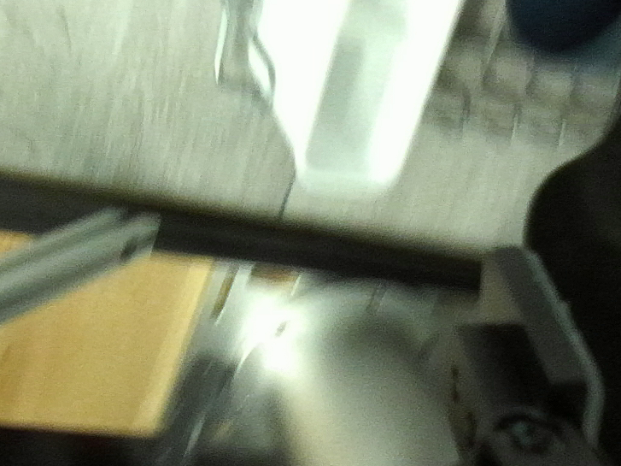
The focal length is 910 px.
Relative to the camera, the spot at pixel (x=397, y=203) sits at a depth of 50.3 centimetres.
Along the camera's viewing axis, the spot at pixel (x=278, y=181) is 47.5 centimetres out.
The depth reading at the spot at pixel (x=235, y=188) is 46.9 centimetres.
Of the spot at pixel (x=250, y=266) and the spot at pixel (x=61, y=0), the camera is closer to the spot at pixel (x=61, y=0).
